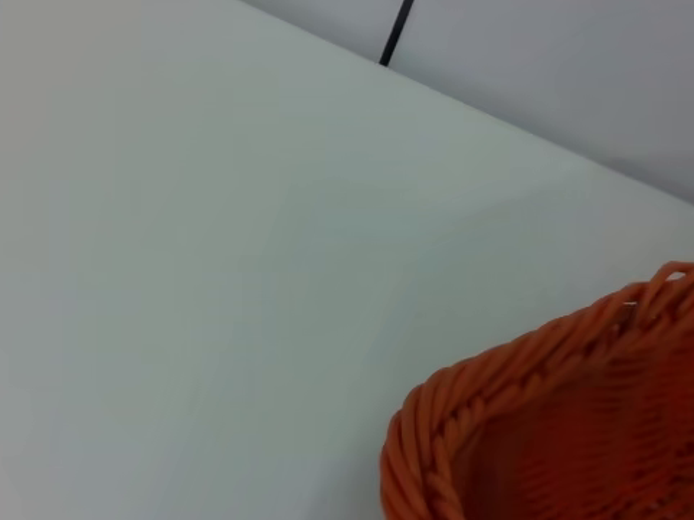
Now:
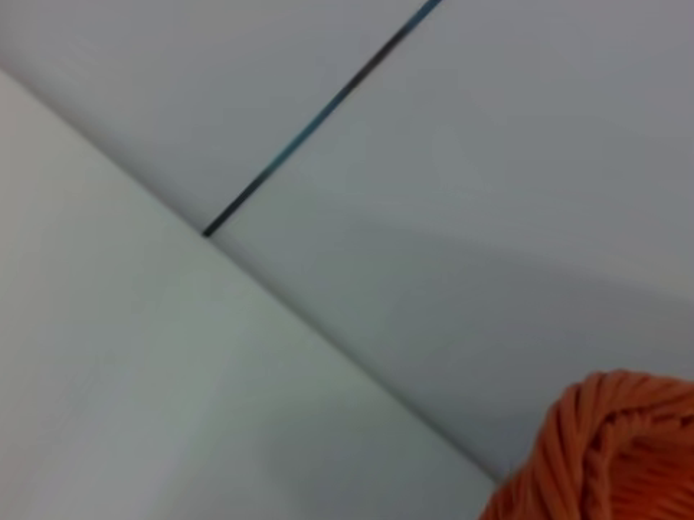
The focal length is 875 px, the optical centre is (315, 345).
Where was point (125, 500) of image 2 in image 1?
[367, 349]
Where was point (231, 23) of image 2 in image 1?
out of view
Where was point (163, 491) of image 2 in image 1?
[409, 335]
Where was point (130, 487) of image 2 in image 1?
[369, 335]
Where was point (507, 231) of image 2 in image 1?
out of view
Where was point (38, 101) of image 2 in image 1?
out of view
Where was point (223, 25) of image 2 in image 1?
out of view
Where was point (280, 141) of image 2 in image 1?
out of view
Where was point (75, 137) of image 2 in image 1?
out of view
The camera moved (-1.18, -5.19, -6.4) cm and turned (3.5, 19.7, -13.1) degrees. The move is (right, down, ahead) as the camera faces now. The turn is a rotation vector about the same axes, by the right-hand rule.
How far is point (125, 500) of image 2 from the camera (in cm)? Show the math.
Same point in image 1: (367, 349)
Lens distortion: small
Without the rotation = (367, 349) rotated by (-3.5, -19.7, 13.1) degrees = (53, 380)
Parallax in y = 380 - 500 = -120 px
Pixels from centre = 380 - 345 = 35 px
Depth = (focal length × move down - pixels from centre × move ahead) / parallax = (875 × (-5.19) - 35 × (-6.4)) / (-120) = (-4541.25 - (-224)) / (-120) = -4317.25 / (-120) = 36.0 cm
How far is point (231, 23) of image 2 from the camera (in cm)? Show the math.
Same point in image 1: out of view, so can't triangulate
Depth by eye ≈ 36.7 cm
